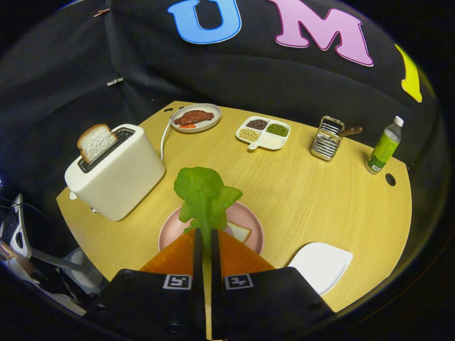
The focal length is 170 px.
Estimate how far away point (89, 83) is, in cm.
64.4
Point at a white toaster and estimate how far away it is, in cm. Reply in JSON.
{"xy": [112, 181], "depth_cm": 29.9}
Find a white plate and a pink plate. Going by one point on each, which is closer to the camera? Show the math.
White plate: at (209, 108), depth ≈ 67.0 cm
Pink plate: at (241, 215), depth ≈ 31.1 cm
Comparison: 31.1 < 67.0
Answer: pink plate
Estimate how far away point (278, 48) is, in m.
0.390
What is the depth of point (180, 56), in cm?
59.0
